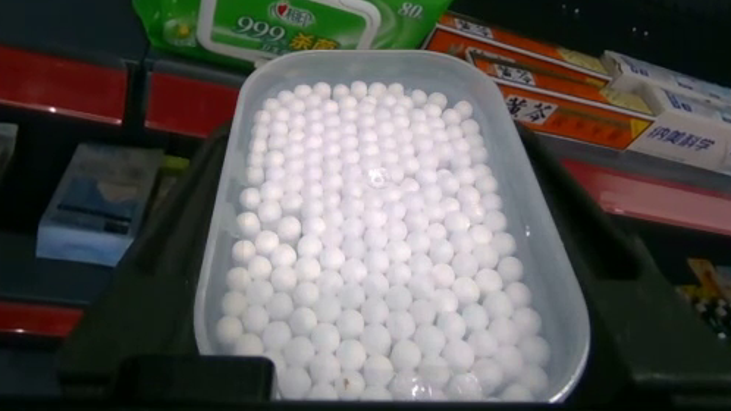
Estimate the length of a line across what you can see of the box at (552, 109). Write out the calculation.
Actual span ≈ 4.9 cm
Endpoints: (546, 132), (562, 78)
Apparent span = sqrt((562 - 546)^2 + (132 - 78)^2) = 56 px
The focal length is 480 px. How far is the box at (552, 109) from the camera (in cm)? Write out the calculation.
Distance = focal length * actual span / apparent span = 480 * 4.9 / 56 = 42.0 cm
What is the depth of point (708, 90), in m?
0.484
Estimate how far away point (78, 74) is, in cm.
32.6
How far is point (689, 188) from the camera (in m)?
0.453
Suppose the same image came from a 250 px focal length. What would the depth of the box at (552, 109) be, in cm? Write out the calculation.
Distance = focal length * actual span / apparent span = 250 * 4.9 / 56 = 21.9 cm
